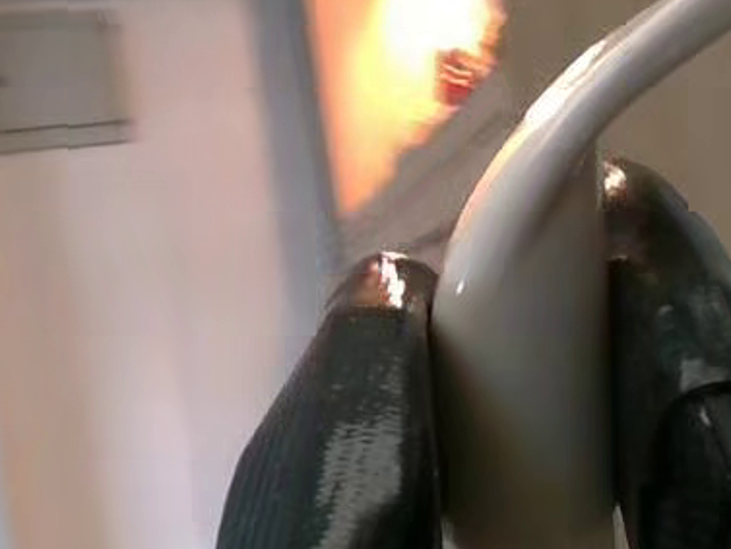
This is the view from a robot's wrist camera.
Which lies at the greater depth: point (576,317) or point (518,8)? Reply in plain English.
Checking point (576,317) against point (518,8), the farther from the camera turns out to be point (518,8).
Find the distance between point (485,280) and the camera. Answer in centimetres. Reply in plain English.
Seen from the camera, point (485,280) lies at a depth of 7.3 cm.
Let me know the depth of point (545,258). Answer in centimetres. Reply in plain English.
Relative to the camera, point (545,258) sits at a depth of 7.2 cm.
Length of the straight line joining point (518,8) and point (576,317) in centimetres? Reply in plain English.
Between point (518,8) and point (576,317), the distance is 87.1 cm.
